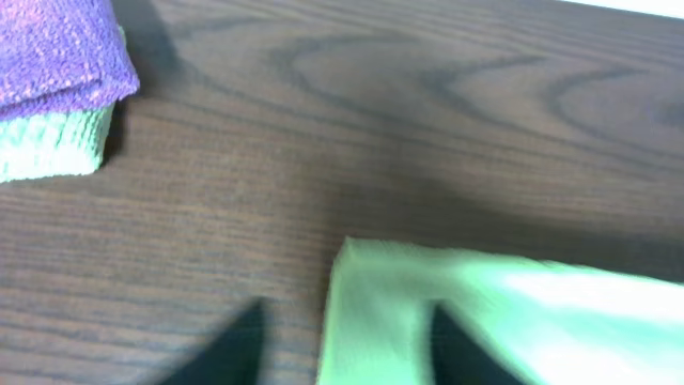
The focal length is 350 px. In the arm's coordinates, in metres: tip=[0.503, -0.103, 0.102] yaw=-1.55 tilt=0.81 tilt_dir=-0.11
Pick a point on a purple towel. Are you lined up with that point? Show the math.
Purple towel: pixel (67, 71)
Where the gripper would land, going straight down: (317, 315)
Gap right in the image ≈ -0.124 m
Gap up in the image ≈ 0.106 m
Image right, in the arm's axes = (cos(yaw), sin(yaw)) = (cos(-1.55), sin(-1.55)) = (0.021, -1.000)
Image up, in the arm's axes = (-sin(yaw), cos(yaw)) = (1.000, 0.021)
Move = gap right * image right + gap up * image up = -0.124 * (0.021, -1.000) + 0.106 * (1.000, 0.021) = (0.103, 0.126) m
New position = tip + move = (0.503, -0.103) + (0.103, 0.126) = (0.606, 0.023) m
Distance to move = sqrt(0.103^2 + 0.126^2) = 0.163 m
Lined up (within 0.02 m)? 0.163 >= 0.02, so no
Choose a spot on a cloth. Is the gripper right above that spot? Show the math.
Cloth: pixel (573, 324)
Where the gripper would land, going straight down: (317, 315)
Gap right in the image ≈ 0.150 m
Gap up in the image ≈ -0.004 m
Image right, in the arm's axes = (cos(yaw), sin(yaw)) = (cos(-1.55), sin(-1.55)) = (0.021, -1.000)
Image up, in the arm's axes = (-sin(yaw), cos(yaw)) = (1.000, 0.021)
Move = gap right * image right + gap up * image up = 0.150 * (0.021, -1.000) + (-0.004) * (1.000, 0.021) = (-0.001, -0.150) m
New position = tip + move = (0.503, -0.103) + (-0.001, -0.150) = (0.502, -0.253) m
Distance to move = sqrt((-0.001)^2 + (-0.150)^2) = 0.150 m
Lined up (within 0.02 m)? 0.150 >= 0.02, so no
